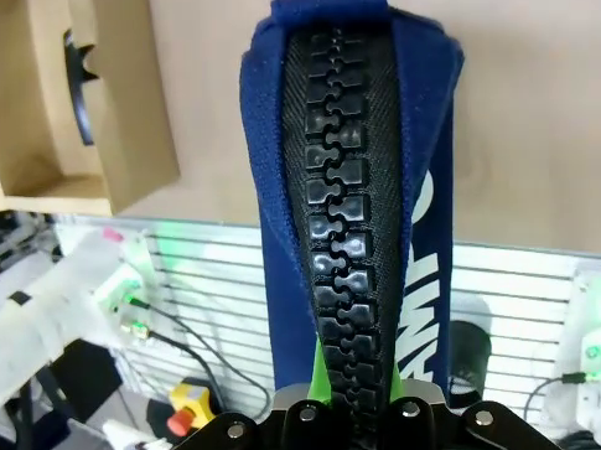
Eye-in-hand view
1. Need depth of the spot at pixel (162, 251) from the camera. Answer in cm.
Looks like 66 centimeters.
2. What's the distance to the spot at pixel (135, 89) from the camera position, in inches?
The camera is 13 inches from the spot at pixel (135, 89).
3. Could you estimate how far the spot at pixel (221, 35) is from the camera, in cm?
32 centimeters or so.
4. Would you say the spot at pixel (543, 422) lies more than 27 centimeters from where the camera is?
yes
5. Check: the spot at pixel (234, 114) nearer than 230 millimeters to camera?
no
